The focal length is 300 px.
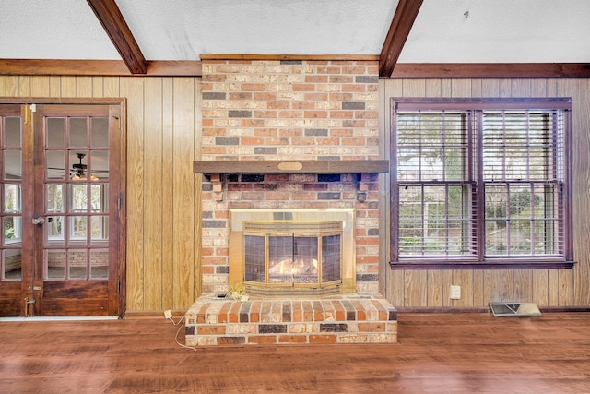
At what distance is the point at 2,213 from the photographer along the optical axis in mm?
2842

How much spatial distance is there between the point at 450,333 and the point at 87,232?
3.32 metres

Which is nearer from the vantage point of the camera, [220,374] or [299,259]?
[220,374]

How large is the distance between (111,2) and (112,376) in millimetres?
2517

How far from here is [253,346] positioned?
2256mm

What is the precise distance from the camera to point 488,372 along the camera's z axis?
1936 mm

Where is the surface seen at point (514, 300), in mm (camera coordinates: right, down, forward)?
(2127, 999, 2924)

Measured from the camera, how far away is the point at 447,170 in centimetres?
296

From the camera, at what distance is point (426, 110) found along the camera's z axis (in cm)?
292

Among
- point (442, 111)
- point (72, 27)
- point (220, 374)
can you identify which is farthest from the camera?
point (442, 111)

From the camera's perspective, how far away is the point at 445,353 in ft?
7.06

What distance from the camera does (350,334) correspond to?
2.29m

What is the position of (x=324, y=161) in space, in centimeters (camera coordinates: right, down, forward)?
(23, -28, 241)

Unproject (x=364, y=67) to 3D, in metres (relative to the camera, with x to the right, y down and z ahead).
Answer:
(0.63, -1.16, 2.72)

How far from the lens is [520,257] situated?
2.95 m

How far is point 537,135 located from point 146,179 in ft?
12.5

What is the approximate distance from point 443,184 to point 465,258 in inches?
29.5

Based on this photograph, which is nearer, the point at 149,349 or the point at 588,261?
the point at 149,349

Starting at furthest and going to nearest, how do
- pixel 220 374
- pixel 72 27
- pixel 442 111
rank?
1. pixel 442 111
2. pixel 72 27
3. pixel 220 374

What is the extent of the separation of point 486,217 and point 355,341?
5.92ft

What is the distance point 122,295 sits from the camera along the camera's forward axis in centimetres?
281

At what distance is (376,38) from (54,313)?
3.77m
